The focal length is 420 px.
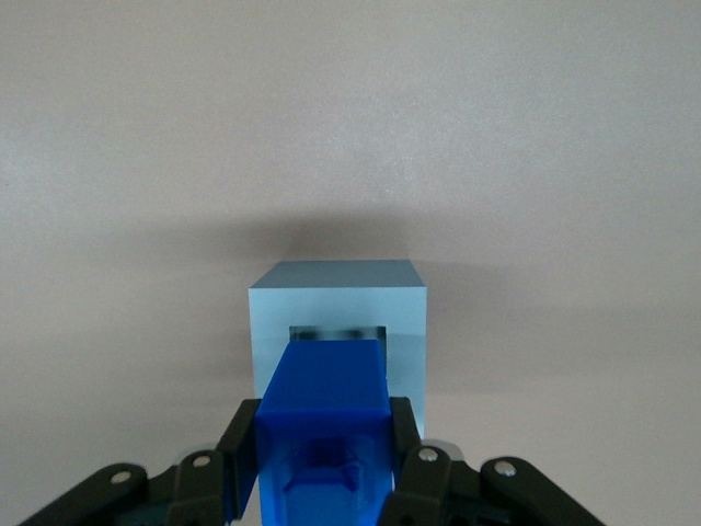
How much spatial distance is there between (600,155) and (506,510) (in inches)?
10.05

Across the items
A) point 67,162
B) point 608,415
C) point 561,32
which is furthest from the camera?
point 608,415

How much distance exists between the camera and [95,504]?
0.300ft

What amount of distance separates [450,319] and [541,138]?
134 millimetres

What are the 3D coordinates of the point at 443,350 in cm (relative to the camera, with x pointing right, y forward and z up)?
(6.2, 30.0, -6.1)

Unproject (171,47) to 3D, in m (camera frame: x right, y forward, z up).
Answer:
(-0.117, 0.266, 0.138)

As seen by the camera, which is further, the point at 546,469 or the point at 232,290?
the point at 546,469

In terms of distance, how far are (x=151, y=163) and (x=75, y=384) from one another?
0.573 feet

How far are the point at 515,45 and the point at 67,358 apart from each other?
0.377m

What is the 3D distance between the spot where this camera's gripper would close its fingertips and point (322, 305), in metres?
0.068

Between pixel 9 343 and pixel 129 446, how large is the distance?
115 millimetres

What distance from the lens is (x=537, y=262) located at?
0.944 feet

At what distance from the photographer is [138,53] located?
0.876 feet

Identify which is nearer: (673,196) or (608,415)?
(673,196)

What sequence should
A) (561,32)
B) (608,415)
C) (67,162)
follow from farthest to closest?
1. (608,415)
2. (67,162)
3. (561,32)

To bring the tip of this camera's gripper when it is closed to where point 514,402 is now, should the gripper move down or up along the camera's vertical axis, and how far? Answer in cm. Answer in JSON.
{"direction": "down", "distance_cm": 4.8}

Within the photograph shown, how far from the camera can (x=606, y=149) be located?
0.273 meters

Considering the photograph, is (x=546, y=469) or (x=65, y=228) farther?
(x=546, y=469)

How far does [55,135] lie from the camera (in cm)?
27.7

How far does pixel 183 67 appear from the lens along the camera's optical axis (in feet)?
0.880

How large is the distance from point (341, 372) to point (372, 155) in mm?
156

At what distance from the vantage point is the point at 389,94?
0.883 feet

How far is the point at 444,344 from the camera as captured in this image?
0.299m

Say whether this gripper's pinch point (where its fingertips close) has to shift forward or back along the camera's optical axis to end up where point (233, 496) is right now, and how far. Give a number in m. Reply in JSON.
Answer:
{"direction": "back", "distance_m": 0.040}

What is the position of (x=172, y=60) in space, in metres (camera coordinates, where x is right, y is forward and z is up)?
(-0.117, 0.267, 0.130)

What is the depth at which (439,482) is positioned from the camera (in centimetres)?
9.4

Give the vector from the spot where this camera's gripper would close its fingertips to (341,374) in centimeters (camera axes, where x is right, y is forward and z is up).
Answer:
(0.4, 1.5, 0.9)
